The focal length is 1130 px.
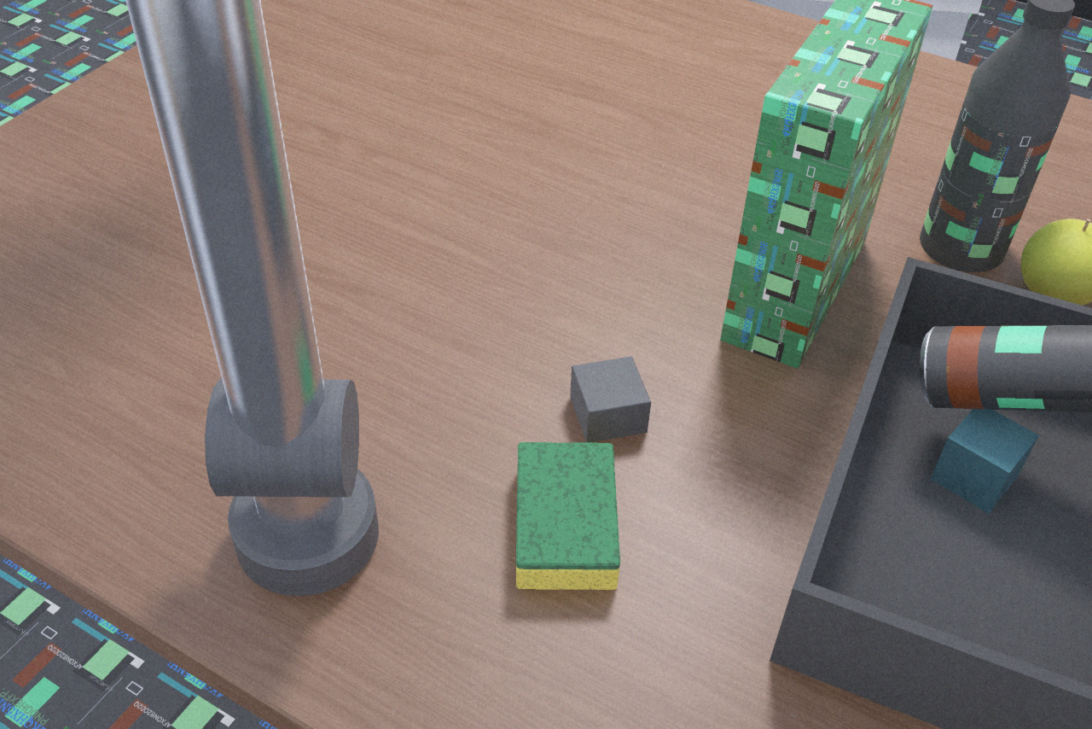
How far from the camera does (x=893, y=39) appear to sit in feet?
2.405

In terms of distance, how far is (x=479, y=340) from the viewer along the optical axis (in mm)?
829

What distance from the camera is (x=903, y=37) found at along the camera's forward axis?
0.735 m

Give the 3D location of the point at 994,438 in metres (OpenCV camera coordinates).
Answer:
(0.284, 0.047, 0.712)

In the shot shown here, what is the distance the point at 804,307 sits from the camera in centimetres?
77.5

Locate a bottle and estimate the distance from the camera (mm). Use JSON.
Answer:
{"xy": [1000, 143], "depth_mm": 811}

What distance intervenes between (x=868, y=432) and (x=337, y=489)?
36.9 cm

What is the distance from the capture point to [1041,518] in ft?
2.366

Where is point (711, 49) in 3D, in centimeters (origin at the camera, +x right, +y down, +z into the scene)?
(16.5, -31.5, 112.5)

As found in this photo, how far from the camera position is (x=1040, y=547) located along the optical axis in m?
0.705

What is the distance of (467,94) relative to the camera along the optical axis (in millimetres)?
1059

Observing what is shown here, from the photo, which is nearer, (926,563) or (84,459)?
(926,563)

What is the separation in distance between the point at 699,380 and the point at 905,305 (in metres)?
0.158

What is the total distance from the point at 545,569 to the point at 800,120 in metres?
0.311

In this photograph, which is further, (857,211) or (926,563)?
(857,211)

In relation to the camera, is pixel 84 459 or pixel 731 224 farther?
pixel 731 224

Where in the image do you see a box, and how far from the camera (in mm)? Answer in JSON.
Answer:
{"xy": [819, 172], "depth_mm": 700}

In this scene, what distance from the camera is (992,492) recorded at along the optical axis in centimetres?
71.1

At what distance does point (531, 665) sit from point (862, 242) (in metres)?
0.451
